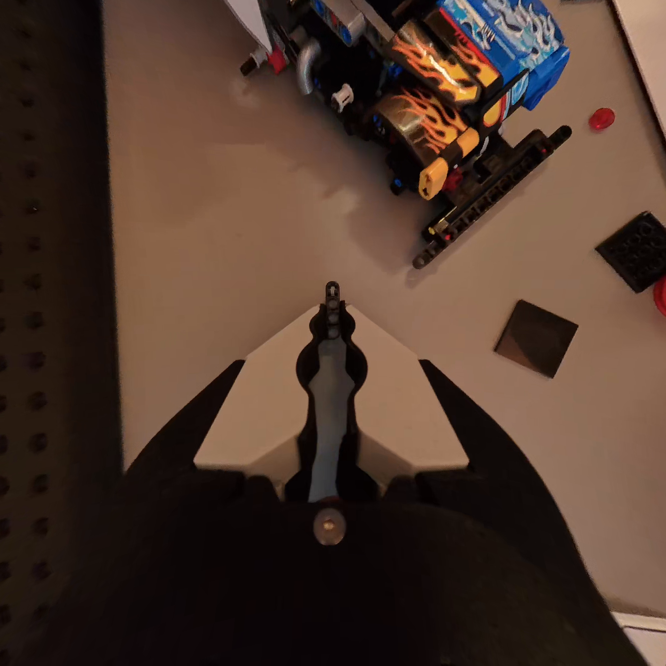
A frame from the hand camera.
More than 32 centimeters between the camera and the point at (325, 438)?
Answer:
Nope
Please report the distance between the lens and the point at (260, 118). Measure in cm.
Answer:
Approx. 17.3 centimeters
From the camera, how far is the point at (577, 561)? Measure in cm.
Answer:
Approx. 4.9 centimeters
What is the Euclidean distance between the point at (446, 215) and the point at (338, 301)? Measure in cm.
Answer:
Approx. 7.0 centimeters
